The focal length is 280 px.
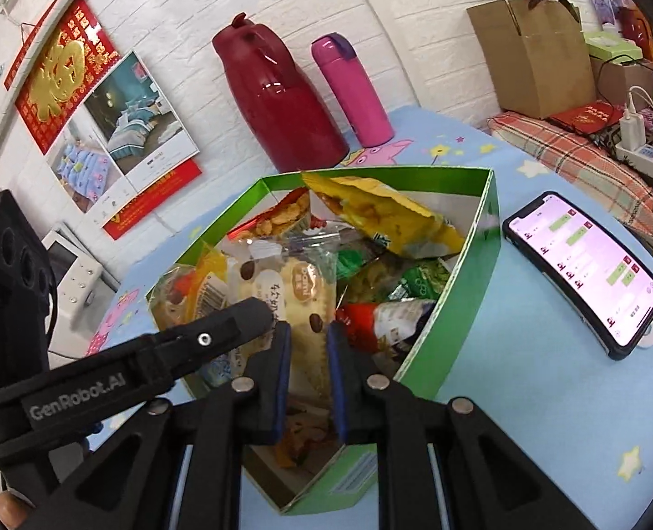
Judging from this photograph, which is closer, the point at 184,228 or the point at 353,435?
the point at 353,435

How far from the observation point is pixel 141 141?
1.493 ft

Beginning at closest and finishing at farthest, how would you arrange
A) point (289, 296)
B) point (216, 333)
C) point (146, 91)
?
point (216, 333), point (289, 296), point (146, 91)

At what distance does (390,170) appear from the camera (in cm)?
20.3

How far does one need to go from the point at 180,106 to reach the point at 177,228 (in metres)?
0.306

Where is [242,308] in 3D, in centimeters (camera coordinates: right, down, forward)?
(-3.8, 2.0, 12.2)

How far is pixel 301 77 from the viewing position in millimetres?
356

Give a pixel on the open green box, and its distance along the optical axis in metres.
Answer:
(477, 292), 0.151 metres

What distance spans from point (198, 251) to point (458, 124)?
0.397 metres

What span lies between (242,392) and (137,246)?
0.757 metres

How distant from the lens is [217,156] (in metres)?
0.530

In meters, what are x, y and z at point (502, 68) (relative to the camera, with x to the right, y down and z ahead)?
(0.383, -0.407, 0.390)

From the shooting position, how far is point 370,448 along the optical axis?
9.5 cm

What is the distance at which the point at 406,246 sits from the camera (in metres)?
0.156

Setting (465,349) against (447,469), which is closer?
(447,469)

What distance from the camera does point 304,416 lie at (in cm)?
13.2

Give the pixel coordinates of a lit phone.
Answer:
(582, 269)

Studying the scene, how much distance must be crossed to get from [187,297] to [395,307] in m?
0.156

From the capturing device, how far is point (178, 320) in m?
0.206
